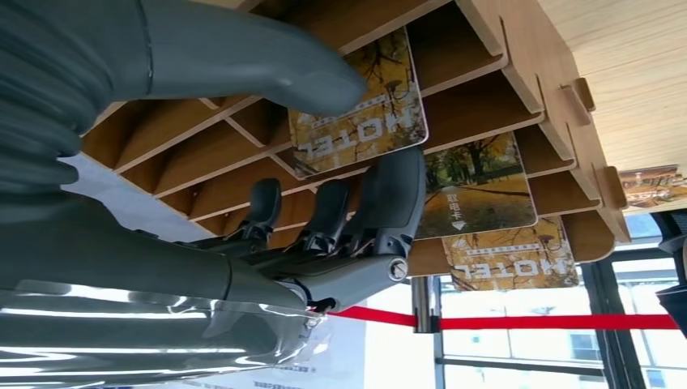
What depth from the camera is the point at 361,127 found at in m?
0.13

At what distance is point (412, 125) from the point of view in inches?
4.63

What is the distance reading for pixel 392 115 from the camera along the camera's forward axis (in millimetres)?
121

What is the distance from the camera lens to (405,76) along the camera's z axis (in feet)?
0.39

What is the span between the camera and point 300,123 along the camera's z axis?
0.14 m

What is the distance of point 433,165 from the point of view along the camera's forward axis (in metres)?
0.16
